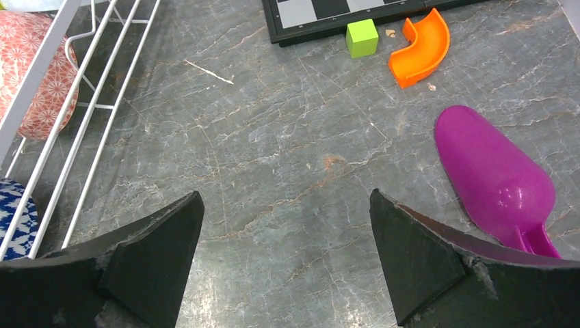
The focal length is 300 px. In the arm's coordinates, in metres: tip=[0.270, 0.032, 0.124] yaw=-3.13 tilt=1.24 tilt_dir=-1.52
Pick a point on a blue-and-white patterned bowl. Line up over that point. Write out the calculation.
Blue-and-white patterned bowl: at (24, 240)
Where the gripper would land: (302, 228)
Offset right in the image ≈ -0.233 m
Offset up in the image ≈ -0.011 m
Image right, in the arm's axes = (cos(yaw), sin(yaw)) = (cos(-3.13), sin(-3.13)) = (-1.000, -0.012)
Image up, in the arm's axes = (-sin(yaw), cos(yaw)) = (0.012, -1.000)
Move = offset right × image right + offset up × image up = -0.233 × (-1.000, -0.012) + (-0.011) × (0.012, -1.000) = (0.233, 0.014) m
Target = tip + move = (0.270, 0.032) + (0.233, 0.014) = (0.503, 0.046) m
Distance to move = √(0.233² + 0.014²) = 0.233 m
Lined up to begin with (within 0.02 m)? 0.233 ≥ 0.02, so no
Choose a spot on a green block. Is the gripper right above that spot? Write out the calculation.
Green block: at (361, 30)
Where the gripper would land: (302, 228)
Offset right in the image ≈ 0.063 m
Offset up in the image ≈ 0.186 m
Image right, in the arm's axes = (cos(yaw), sin(yaw)) = (cos(-3.13), sin(-3.13)) = (-1.000, -0.012)
Image up, in the arm's axes = (-sin(yaw), cos(yaw)) = (0.012, -1.000)
Move = offset right × image right + offset up × image up = 0.063 × (-1.000, -0.012) + 0.186 × (0.012, -1.000) = (-0.061, -0.187) m
Target = tip + move = (0.270, 0.032) + (-0.061, -0.187) = (0.209, -0.155) m
Distance to move = √((-0.061)² + (-0.187)²) = 0.197 m
Lined up (within 0.02 m)? 0.197 ≥ 0.02, so no
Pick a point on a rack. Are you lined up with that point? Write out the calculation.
Rack: at (22, 100)
Where the gripper would land: (302, 228)
Offset right in the image ≈ -0.177 m
Offset up in the image ≈ 0.072 m
Image right, in the arm's axes = (cos(yaw), sin(yaw)) = (cos(-3.13), sin(-3.13)) = (-1.000, -0.012)
Image up, in the arm's axes = (-sin(yaw), cos(yaw)) = (0.012, -1.000)
Move = offset right × image right + offset up × image up = -0.177 × (-1.000, -0.012) + 0.072 × (0.012, -1.000) = (0.178, -0.070) m
Target = tip + move = (0.270, 0.032) + (0.178, -0.070) = (0.448, -0.038) m
Distance to move = √(0.178² + (-0.070)²) = 0.191 m
Lined up (within 0.02 m)? 0.191 ≥ 0.02, so no
